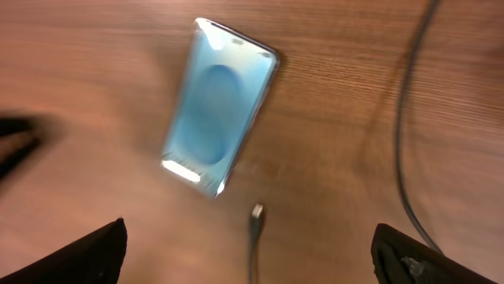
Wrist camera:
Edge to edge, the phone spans 70 millimetres.
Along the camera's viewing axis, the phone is 203 millimetres out.
